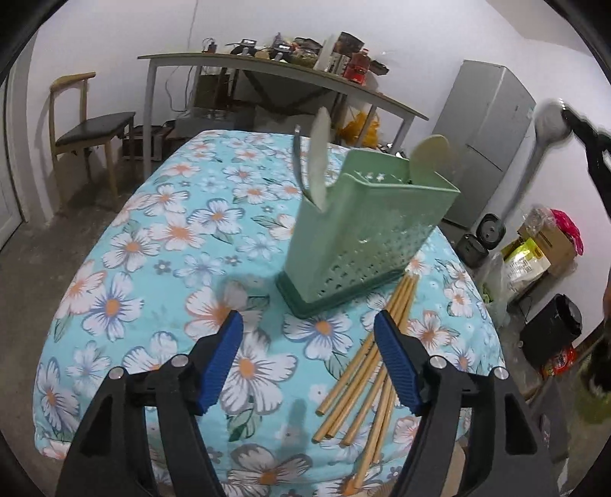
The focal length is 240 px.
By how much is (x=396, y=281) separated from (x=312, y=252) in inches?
6.52

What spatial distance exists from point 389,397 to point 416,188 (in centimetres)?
18.3

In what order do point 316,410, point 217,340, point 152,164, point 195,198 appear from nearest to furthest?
1. point 217,340
2. point 316,410
3. point 195,198
4. point 152,164

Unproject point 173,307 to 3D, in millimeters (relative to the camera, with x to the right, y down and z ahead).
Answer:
(-116, 44, 181)

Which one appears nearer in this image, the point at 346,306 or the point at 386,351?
the point at 386,351

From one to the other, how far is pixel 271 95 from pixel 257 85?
14.0cm

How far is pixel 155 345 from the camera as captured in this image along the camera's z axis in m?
0.152

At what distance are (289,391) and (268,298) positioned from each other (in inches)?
3.59

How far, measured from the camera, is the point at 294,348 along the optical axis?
0.191 metres

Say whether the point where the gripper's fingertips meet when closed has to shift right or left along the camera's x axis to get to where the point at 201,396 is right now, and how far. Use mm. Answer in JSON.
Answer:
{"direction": "left", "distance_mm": 33}

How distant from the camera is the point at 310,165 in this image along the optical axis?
0.144m

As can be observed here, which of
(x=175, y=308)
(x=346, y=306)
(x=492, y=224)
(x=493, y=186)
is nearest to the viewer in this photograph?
(x=175, y=308)

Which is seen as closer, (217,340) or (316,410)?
(217,340)

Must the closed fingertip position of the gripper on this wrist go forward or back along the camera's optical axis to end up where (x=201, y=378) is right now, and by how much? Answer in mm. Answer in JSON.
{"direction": "back", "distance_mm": 65}

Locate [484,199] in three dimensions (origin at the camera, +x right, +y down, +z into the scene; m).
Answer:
(1.770, -0.573, 1.787)

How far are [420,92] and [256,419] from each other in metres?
2.574

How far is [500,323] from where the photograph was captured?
981 mm

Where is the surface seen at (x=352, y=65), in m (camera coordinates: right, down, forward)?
(0.261, -1.074, 0.972)

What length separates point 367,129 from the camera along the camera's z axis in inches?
51.37

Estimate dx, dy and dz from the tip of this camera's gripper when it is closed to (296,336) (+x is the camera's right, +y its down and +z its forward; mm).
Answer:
(-8, 35, 70)

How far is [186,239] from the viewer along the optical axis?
24.0 cm

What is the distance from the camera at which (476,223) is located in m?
1.966

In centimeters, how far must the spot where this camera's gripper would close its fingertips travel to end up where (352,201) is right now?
7.6

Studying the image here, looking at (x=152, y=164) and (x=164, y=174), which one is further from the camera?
(x=152, y=164)

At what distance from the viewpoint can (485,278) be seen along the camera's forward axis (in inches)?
44.10

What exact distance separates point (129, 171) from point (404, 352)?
1.686 meters

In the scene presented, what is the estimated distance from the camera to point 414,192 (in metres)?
0.169
